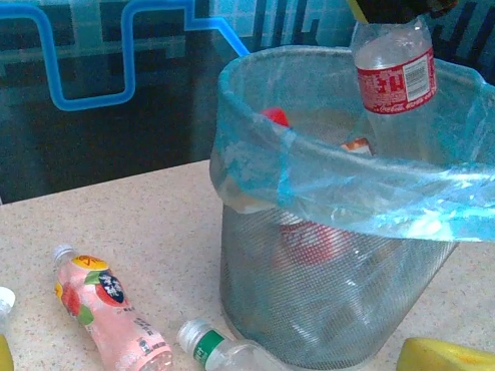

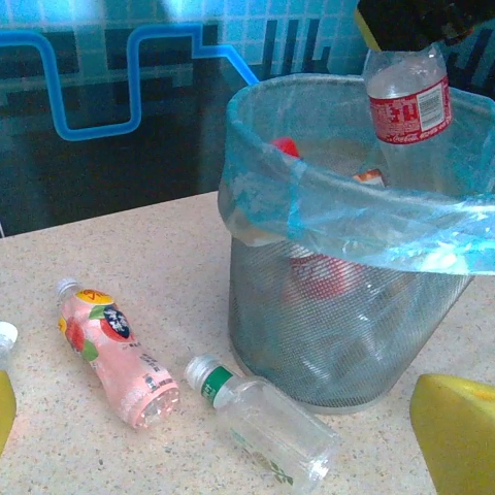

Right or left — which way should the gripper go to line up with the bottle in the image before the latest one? left
